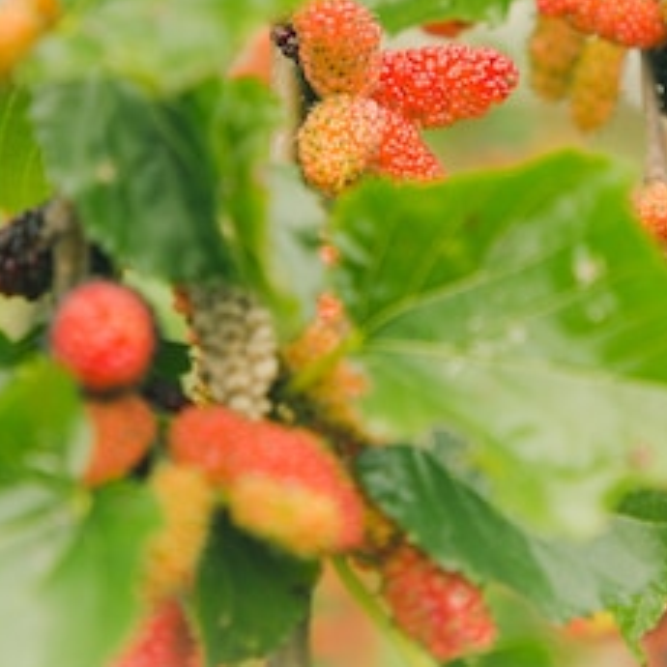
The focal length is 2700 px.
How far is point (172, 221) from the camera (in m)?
0.323
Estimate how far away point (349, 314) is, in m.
0.343
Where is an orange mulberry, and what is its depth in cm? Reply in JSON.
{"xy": [274, 479], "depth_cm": 32.4}
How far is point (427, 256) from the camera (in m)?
0.341
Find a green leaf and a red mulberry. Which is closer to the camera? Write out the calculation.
Green leaf: pixel (558, 340), depth ~ 33.3 cm
Red mulberry: pixel (442, 82), depth ~ 39.8 cm
Compare the depths: 33.3 < 39.8
Closer: green leaf
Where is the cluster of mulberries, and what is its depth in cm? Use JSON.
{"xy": [665, 4], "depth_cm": 42.7}
